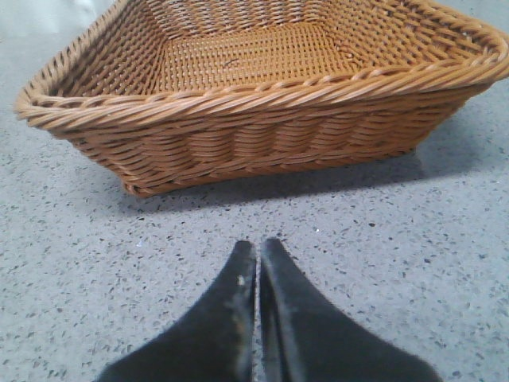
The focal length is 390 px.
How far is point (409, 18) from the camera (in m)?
0.272
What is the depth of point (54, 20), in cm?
56.3
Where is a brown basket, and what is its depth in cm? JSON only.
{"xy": [255, 136], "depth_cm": 18.8}
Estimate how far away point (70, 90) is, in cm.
21.4
